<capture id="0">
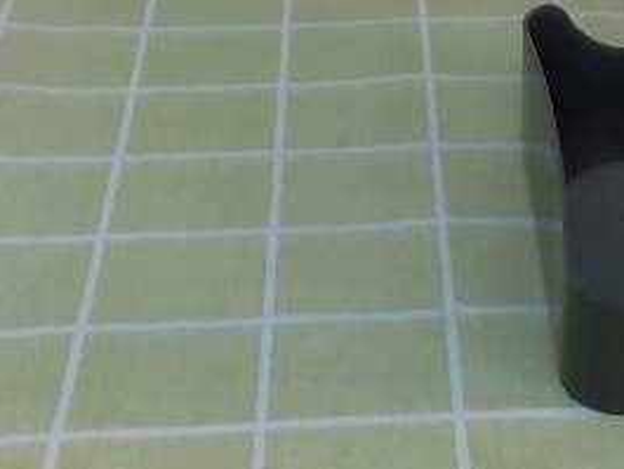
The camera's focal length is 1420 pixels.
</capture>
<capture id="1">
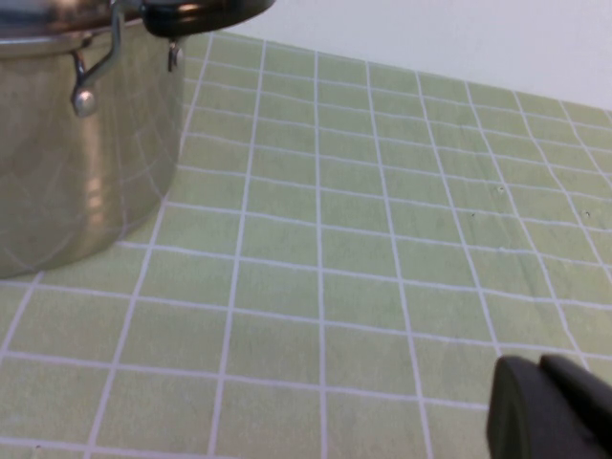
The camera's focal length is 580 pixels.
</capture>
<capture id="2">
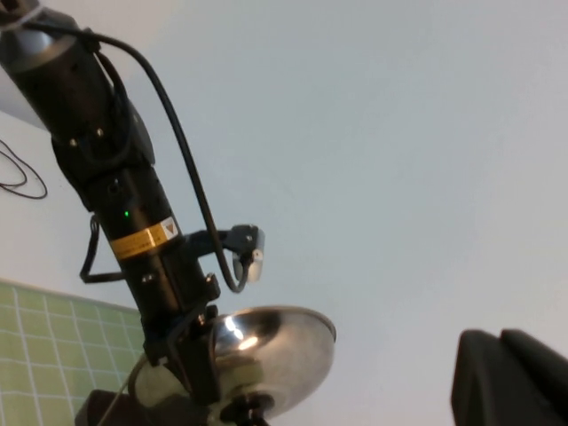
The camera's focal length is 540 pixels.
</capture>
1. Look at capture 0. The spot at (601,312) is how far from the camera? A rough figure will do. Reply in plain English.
Looking through the camera, the spot at (601,312) is about 36 cm away.
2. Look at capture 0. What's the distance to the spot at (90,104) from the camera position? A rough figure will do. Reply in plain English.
The z-distance from the camera to the spot at (90,104) is 53 cm.
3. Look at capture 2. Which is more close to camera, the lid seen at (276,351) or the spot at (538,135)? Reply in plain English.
Checking the lid seen at (276,351) against the spot at (538,135), the one with less depth is the lid seen at (276,351).
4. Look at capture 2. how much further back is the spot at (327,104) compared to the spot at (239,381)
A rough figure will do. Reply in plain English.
The camera's distance to the spot at (327,104) is greater than its distance to the spot at (239,381) by 39 cm.
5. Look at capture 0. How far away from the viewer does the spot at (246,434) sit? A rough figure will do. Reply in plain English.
In camera coordinates, the spot at (246,434) has a depth of 38 cm.
